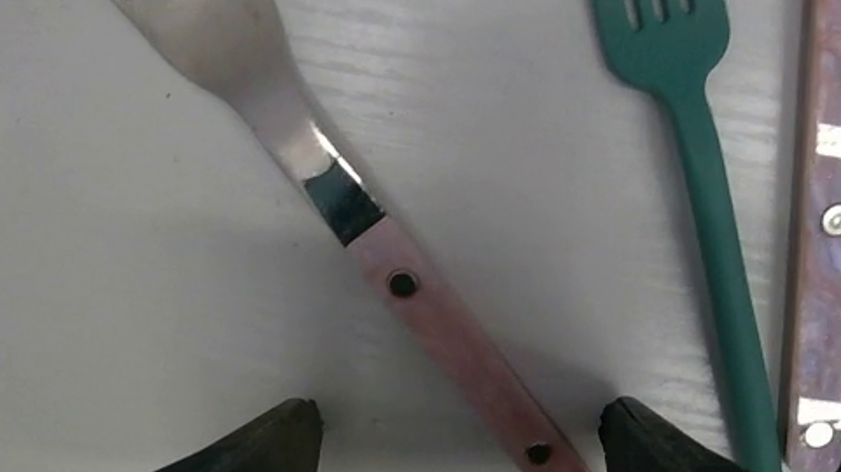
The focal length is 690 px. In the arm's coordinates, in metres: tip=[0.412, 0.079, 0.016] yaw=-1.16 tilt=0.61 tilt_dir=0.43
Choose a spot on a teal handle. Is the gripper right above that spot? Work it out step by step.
Teal handle: pixel (747, 394)
Going straight down, the gripper lands at: (459, 406)
Gap right in the image ≈ 0.061 m
Gap up in the image ≈ 0.005 m
Image right, in the arm's axes = (cos(yaw), sin(yaw)) = (cos(-1.16), sin(-1.16)) = (0.399, -0.917)
Image up, in the arm's axes = (-sin(yaw), cos(yaw)) = (0.917, 0.399)
Move = gap right × image right + gap up × image up = 0.061 × (0.399, -0.917) + 0.005 × (0.917, 0.399) = (0.029, -0.054) m
Target = tip + move = (0.412, 0.079) + (0.029, -0.054) = (0.441, 0.025) m
Length of the move = √(0.029² + (-0.054)²) = 0.061 m
Lined up (within 0.02 m)? 0.061 ≥ 0.02, so no
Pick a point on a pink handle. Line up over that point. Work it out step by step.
Pink handle: pixel (397, 270)
Going straight down, the gripper lands at: (459, 406)
Gap right in the image ≈ -0.012 m
Gap up in the image ≈ 0.031 m
Image right, in the arm's axes = (cos(yaw), sin(yaw)) = (cos(-1.16), sin(-1.16)) = (0.399, -0.917)
Image up, in the arm's axes = (-sin(yaw), cos(yaw)) = (0.917, 0.399)
Move = gap right × image right + gap up × image up = -0.012 × (0.399, -0.917) + 0.031 × (0.917, 0.399) = (0.024, 0.023) m
Target = tip + move = (0.412, 0.079) + (0.024, 0.023) = (0.436, 0.102) m
Length of the move = √(0.024² + 0.023²) = 0.033 m
Already lined up (within 0.02 m)? 0.033 ≥ 0.02, so no
